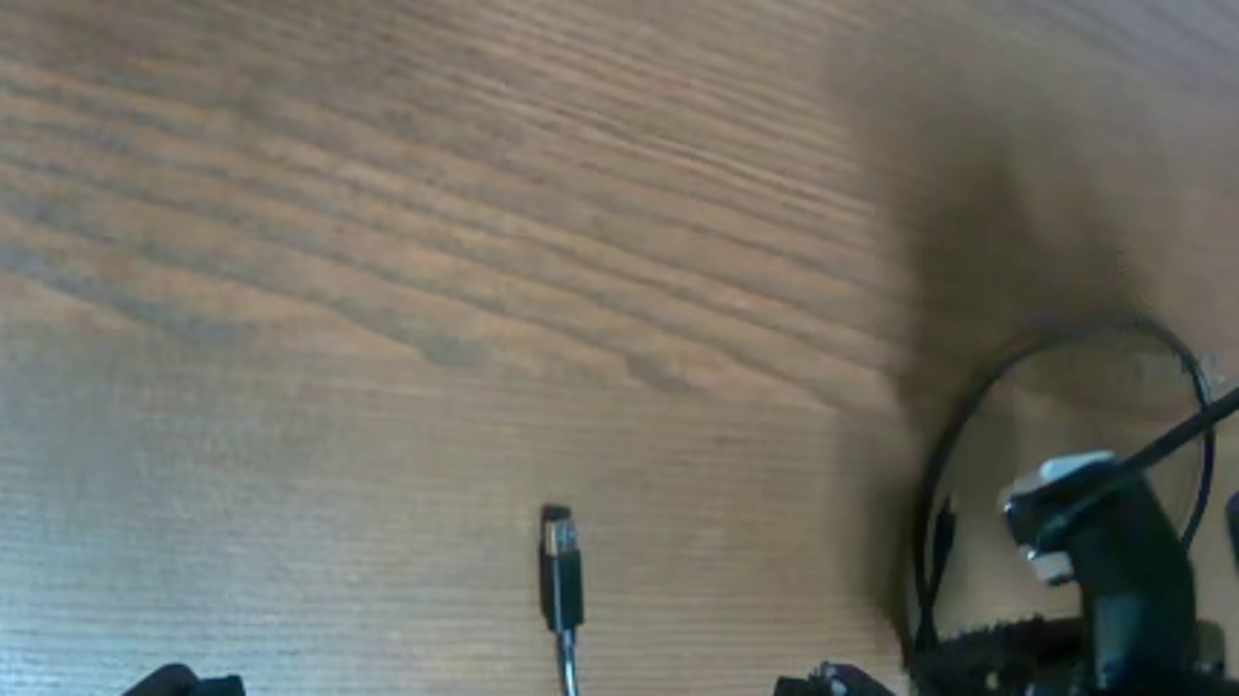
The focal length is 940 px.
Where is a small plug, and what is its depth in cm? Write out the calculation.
Location: (558, 558)
Edge pixels: (561, 506), (561, 631)
Apparent size = 631 - 506 = 125 px
True size ~ 4.5 cm
Distance from the camera = focal length * true size / apparent size = 940 * 4.5 / 125 = 33.8 cm
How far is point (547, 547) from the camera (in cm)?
33.6
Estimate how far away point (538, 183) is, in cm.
32.9
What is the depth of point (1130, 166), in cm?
47.1
